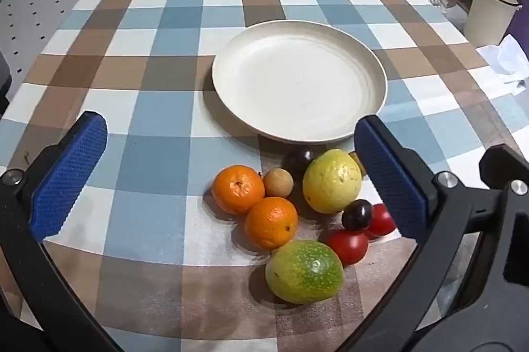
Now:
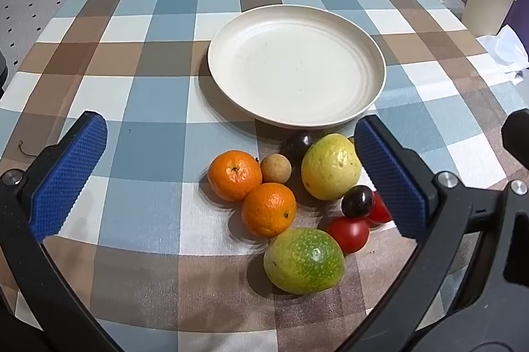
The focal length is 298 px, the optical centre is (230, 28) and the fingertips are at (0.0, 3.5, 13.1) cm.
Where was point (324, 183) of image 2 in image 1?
[324, 198]
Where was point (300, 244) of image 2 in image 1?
[301, 256]
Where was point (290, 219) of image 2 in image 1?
[291, 231]
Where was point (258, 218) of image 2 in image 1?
[261, 230]
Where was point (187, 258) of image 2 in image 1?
[191, 269]
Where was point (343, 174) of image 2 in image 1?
[343, 189]
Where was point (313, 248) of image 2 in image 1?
[313, 260]
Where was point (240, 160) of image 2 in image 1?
[243, 174]
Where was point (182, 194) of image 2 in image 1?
[186, 207]
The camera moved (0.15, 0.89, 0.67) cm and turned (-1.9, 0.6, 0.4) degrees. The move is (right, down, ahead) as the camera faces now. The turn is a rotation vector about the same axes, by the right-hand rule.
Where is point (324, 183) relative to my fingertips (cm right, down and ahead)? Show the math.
Match in image 1: (324, 198)
Lens distortion: too large to triangulate
Depth by eye ≈ 23.6 cm
Right of the camera ≈ 8.6 cm
Down from the camera ≈ 14.3 cm
Offset = (right, down, depth) - fingertips = (8.6, 14.3, 23.6) - (0.0, 3.5, 13.1) = (8.6, 10.8, 10.5) cm
Is that point where the fingertips would close? no
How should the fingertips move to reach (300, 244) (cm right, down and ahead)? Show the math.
Match in image 1: (301, 256)
Lens distortion: too large to triangulate
Depth by eye ≈ 18.0 cm
Right of the camera ≈ 5.4 cm
Down from the camera ≈ 16.7 cm
Offset = (right, down, depth) - fingertips = (5.4, 16.7, 18.0) - (0.0, 3.5, 13.1) = (5.4, 13.2, 4.9) cm
Is that point where the fingertips would close? no
